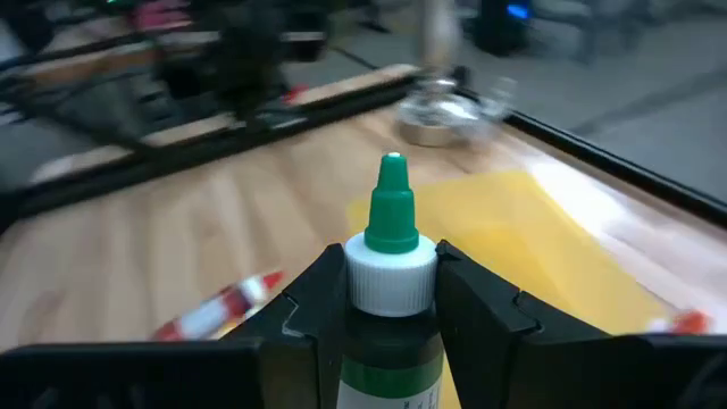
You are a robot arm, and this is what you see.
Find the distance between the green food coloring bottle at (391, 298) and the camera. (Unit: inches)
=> 3.8 inches
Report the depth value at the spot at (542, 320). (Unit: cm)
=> 6.5 centimetres
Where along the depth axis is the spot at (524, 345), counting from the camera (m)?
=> 0.062 metres
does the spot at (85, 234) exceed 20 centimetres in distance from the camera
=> yep
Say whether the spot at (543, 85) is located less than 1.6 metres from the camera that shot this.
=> nope
